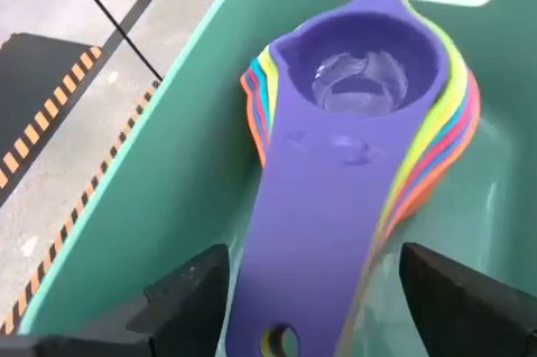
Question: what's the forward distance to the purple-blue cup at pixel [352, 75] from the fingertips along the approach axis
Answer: 0.026 m

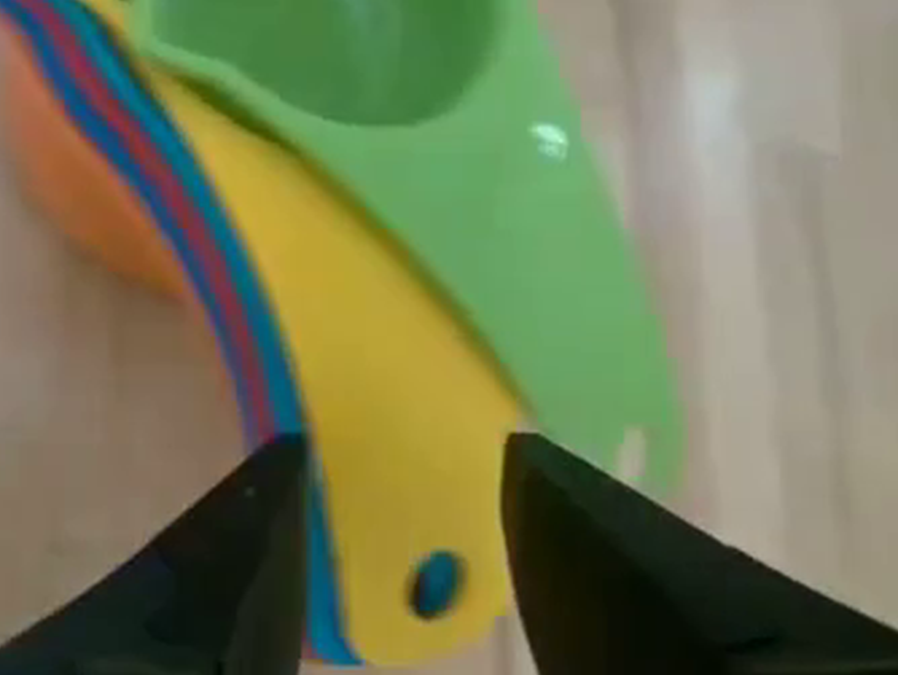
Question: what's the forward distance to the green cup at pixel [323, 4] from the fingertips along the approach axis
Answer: 0.045 m

